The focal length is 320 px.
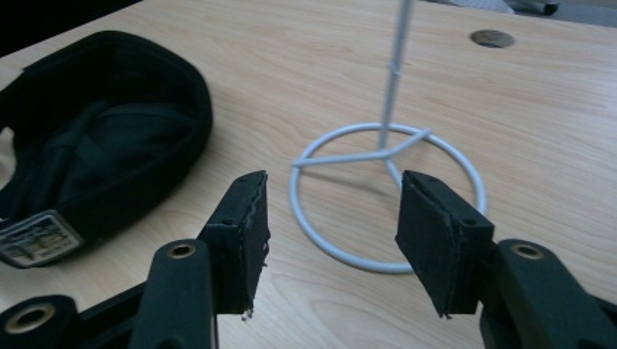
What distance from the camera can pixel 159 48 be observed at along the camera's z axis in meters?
0.277

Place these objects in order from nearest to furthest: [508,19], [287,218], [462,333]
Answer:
[462,333], [287,218], [508,19]

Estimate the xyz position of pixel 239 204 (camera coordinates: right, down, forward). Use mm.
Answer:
(-17, 8, 80)

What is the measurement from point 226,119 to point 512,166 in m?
0.242

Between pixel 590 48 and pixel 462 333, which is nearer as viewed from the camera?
pixel 462 333

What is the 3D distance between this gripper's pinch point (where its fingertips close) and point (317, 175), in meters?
0.130

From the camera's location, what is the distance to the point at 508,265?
6.1cm

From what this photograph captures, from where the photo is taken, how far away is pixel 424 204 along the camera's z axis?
0.084 meters

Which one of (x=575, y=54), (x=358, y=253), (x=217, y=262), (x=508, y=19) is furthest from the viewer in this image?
(x=508, y=19)

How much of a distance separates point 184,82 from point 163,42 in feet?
0.676

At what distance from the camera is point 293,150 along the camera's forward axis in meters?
0.263

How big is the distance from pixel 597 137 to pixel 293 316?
273mm

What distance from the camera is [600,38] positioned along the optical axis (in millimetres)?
358

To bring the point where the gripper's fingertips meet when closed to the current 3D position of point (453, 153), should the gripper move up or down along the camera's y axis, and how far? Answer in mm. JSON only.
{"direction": "up", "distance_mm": 23}

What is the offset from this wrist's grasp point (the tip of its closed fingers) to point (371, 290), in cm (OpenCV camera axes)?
(2.7, 5.9, 6.7)

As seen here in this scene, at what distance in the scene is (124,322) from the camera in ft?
0.201

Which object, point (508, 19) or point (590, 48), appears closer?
point (590, 48)

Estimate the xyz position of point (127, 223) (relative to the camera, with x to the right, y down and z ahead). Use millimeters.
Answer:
(-124, 34, 217)

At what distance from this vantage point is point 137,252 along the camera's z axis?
206 millimetres

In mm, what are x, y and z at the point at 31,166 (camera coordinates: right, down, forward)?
(-230, -6, 261)

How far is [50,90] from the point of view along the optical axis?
272 mm

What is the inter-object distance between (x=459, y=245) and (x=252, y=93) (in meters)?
0.288

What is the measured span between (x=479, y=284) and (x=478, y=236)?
0.012 metres

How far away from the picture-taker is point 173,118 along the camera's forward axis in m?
0.253

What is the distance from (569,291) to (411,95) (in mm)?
274

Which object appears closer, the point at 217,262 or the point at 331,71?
the point at 217,262

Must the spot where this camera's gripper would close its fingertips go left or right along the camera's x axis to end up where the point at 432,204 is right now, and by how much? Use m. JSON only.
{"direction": "right", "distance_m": 0.023}
